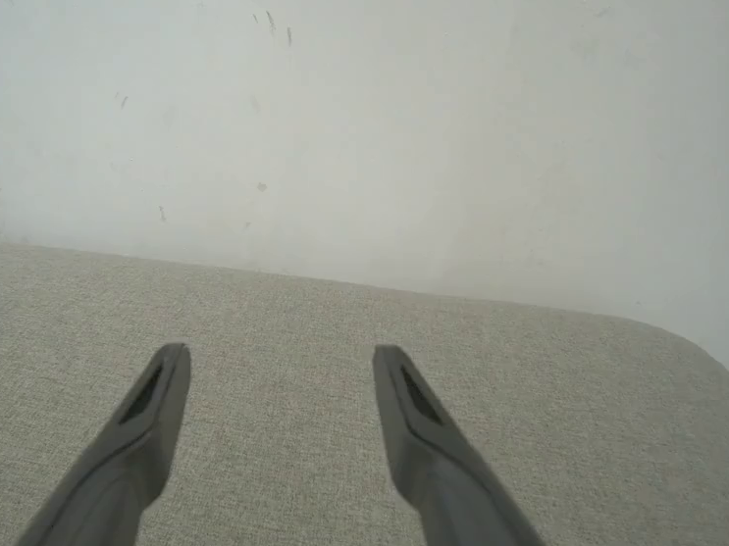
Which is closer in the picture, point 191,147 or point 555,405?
point 555,405

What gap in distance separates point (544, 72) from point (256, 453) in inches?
16.36

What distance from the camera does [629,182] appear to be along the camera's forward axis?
523 mm

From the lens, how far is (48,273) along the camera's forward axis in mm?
397

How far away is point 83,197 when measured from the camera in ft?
1.82

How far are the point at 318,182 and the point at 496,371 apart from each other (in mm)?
280

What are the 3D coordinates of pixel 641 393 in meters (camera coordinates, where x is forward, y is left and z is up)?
(0.374, -0.196, -0.087)

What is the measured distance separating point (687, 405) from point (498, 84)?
0.31 m

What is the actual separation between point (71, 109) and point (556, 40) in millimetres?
493

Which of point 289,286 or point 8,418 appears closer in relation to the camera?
point 8,418

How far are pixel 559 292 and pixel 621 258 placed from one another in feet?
0.23

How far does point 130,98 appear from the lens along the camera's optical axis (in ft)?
1.62

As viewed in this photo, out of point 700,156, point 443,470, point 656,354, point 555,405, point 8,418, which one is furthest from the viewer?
point 700,156

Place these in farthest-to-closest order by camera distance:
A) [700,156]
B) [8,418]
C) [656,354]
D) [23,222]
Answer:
[23,222]
[700,156]
[656,354]
[8,418]

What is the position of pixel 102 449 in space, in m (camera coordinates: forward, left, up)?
(0.071, 0.042, -0.029)

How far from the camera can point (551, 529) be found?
255 mm

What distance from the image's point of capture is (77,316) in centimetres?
33.8

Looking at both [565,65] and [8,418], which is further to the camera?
[565,65]

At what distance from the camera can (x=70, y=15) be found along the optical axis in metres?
0.45

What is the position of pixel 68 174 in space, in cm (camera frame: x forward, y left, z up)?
(54.1, 35.7, 12.1)

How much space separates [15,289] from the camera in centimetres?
35.9

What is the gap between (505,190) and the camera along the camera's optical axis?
1.744ft

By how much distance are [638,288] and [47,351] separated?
58.8 cm
